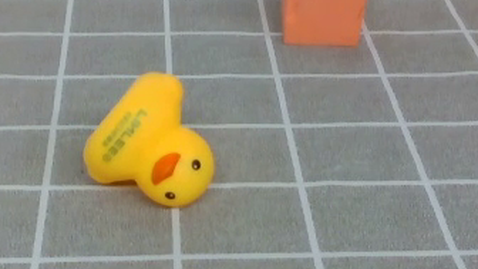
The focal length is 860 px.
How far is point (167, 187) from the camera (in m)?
0.30
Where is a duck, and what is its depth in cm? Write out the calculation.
Pixel: (142, 144)
Opposite edges: (112, 110), (208, 187)
Size in the image = sqrt((208 - 112)**2 + (187 - 110)**2) = 123 px
Real size ~ 4.4 cm
Distance = focal length * real size / size in the image = 860 * 4.4 / 123 = 30.8 cm
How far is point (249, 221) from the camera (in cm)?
31.5
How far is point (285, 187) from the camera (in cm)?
33.2
